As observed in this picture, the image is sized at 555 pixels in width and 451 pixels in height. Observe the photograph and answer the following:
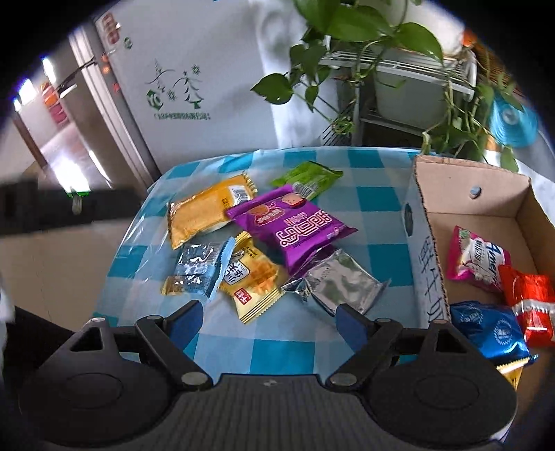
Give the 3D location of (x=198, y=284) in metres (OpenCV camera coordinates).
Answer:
(-0.070, 0.046, 0.245)

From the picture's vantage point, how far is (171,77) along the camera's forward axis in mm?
438

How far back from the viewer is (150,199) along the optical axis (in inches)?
16.30

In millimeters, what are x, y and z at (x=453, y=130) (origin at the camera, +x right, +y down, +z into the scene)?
(262, -152, 274)

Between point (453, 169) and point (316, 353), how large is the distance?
0.24m

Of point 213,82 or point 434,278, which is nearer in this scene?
point 434,278

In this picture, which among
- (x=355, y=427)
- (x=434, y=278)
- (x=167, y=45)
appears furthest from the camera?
(x=167, y=45)

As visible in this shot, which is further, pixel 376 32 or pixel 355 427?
pixel 376 32

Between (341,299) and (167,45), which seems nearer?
(341,299)

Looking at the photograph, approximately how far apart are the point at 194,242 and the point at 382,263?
0.23 meters

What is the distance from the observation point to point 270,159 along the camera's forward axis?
434mm

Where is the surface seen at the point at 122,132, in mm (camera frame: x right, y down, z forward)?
(-473, -340, 684)

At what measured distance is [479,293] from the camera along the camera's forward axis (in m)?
0.19

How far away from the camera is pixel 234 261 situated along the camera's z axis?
0.27m

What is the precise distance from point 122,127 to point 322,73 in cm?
63.5

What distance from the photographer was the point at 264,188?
378 mm

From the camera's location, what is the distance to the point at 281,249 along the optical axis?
24.3cm

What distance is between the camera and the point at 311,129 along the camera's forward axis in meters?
0.52

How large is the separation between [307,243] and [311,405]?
0.20m

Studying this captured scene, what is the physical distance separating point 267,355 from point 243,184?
204 mm

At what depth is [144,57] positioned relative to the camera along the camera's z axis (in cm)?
42.5

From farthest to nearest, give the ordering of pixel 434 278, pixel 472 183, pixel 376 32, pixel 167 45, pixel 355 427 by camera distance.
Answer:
pixel 167 45
pixel 472 183
pixel 376 32
pixel 434 278
pixel 355 427

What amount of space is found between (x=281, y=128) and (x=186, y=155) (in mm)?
321
